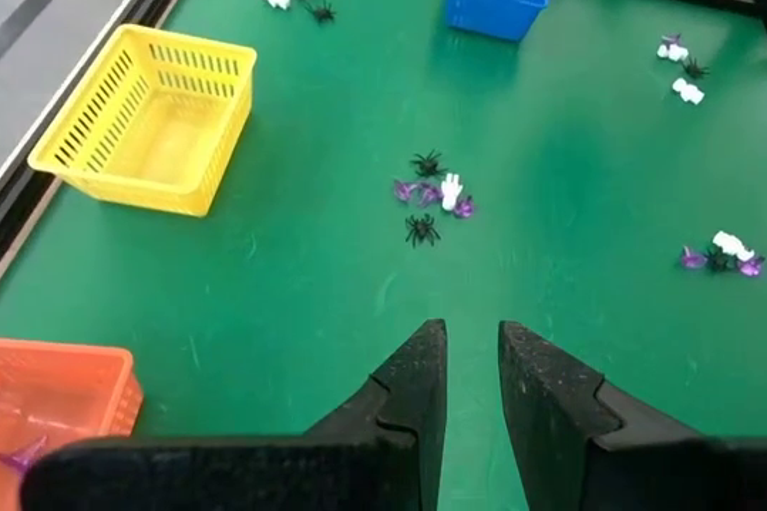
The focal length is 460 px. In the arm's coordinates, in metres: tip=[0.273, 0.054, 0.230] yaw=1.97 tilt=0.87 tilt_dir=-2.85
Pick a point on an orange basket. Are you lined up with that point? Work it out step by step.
Orange basket: pixel (56, 390)
Where the gripper would land, going straight down: (403, 457)
Error right in the image ≈ -0.229 m
Error up in the image ≈ 0.035 m
Image right, in the arm's axes = (cos(yaw), sin(yaw)) = (cos(1.97), sin(1.97)) = (-0.389, 0.921)
Image up, in the arm's axes = (-sin(yaw), cos(yaw)) = (-0.921, -0.389)
Move = error right × image right + error up × image up = -0.229 × (-0.389, 0.921) + 0.035 × (-0.921, -0.389) = (0.057, -0.225) m
New position = tip + move = (0.273, 0.054) + (0.057, -0.225) = (0.330, -0.171) m
Length of the move = √(0.057² + (-0.225)²) = 0.232 m
Lined up (within 0.02 m)? 0.232 ≥ 0.02, so no
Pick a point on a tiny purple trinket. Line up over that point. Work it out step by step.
Tiny purple trinket: pixel (692, 259)
Where the gripper would land, going straight down: (403, 457)
Error right in the image ≈ 0.261 m
Error up in the image ≈ 0.172 m
Image right, in the arm's axes = (cos(yaw), sin(yaw)) = (cos(1.97), sin(1.97)) = (-0.389, 0.921)
Image up, in the arm's axes = (-sin(yaw), cos(yaw)) = (-0.921, -0.389)
Move = error right × image right + error up × image up = 0.261 × (-0.389, 0.921) + 0.172 × (-0.921, -0.389) = (-0.260, 0.173) m
New position = tip + move = (0.273, 0.054) + (-0.260, 0.173) = (0.013, 0.227) m
Length of the move = √((-0.260)² + 0.173²) = 0.312 m
Lined up to begin with (within 0.02 m)? 0.312 ≥ 0.02, so no
